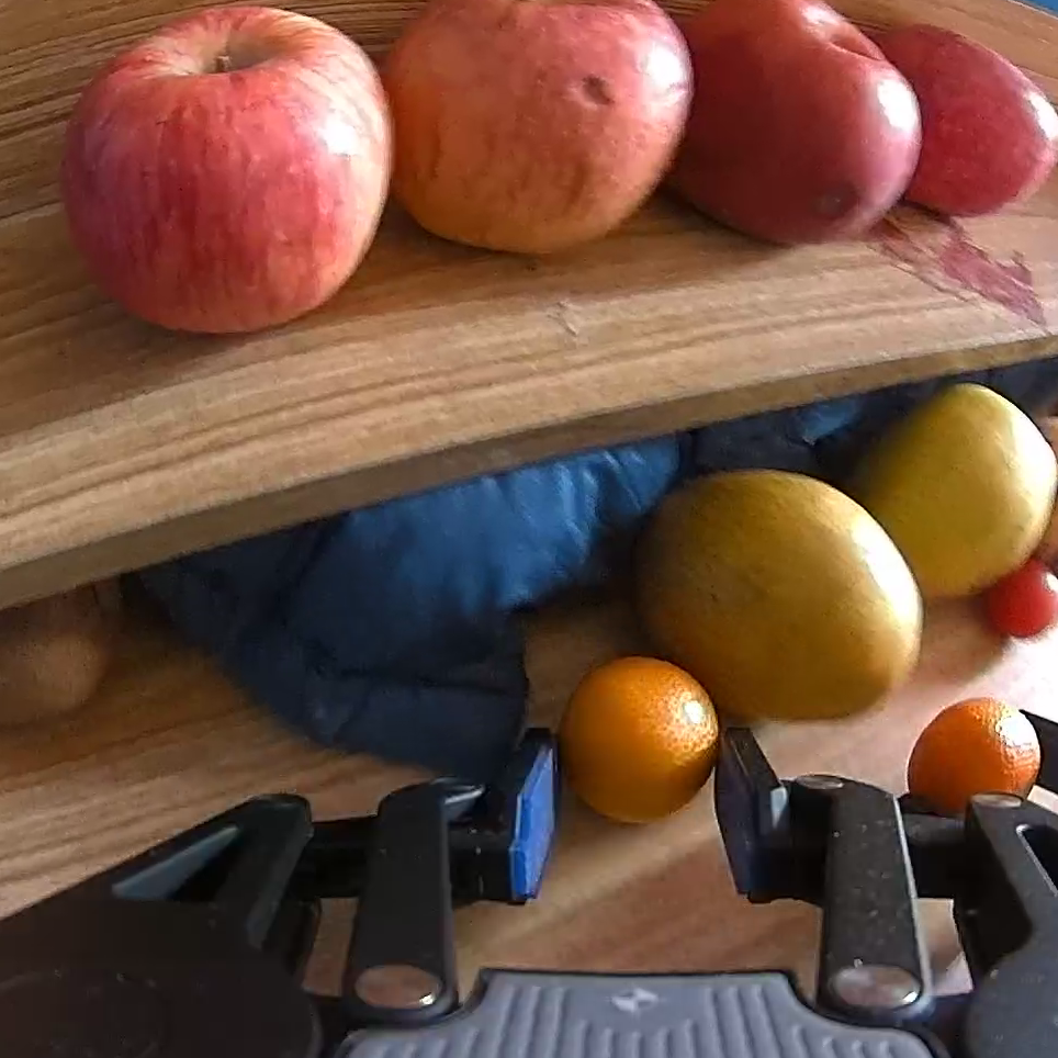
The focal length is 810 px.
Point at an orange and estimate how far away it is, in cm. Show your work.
Pixel: (639, 726)
Edges: (607, 817), (669, 663)
Span in pixels = √((669 - 607)² + (817 - 663)²) = 166 px
Real span ≈ 3.0 cm
Depth = focal length × real span / span in pixels = 810 × 3.0 / 166 = 14.6 cm
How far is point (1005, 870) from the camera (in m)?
0.076
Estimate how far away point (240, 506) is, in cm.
12.3
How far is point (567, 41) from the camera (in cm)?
12.7
